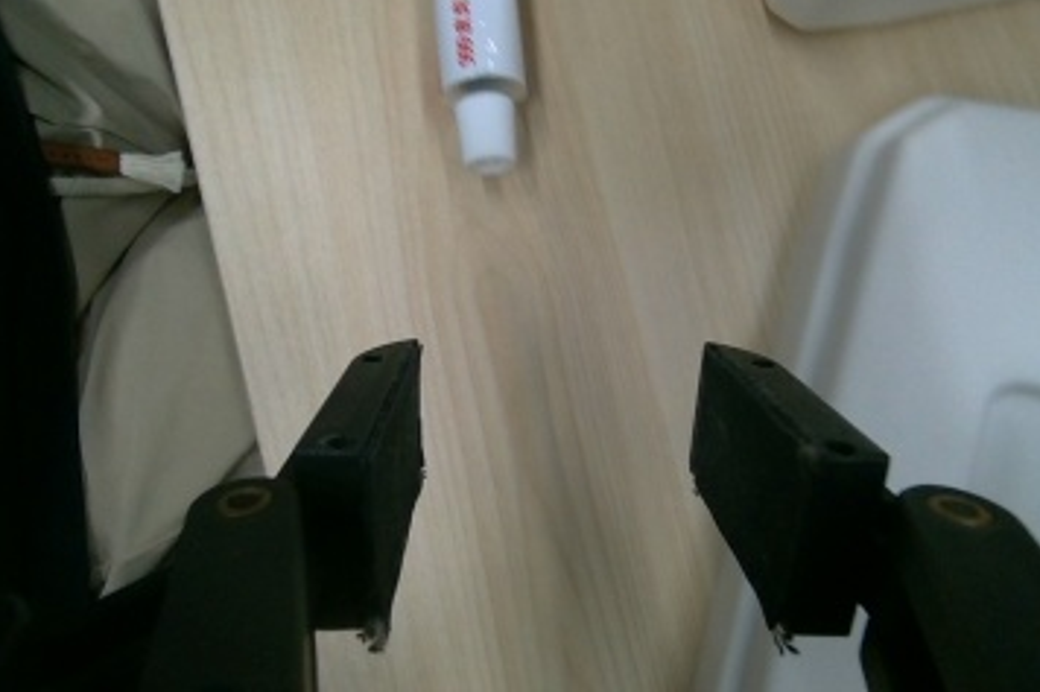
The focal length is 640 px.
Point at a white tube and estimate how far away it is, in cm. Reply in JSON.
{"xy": [489, 132], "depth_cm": 15.3}
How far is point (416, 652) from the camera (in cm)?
16.6
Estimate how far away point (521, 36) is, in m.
0.158
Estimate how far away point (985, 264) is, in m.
0.139
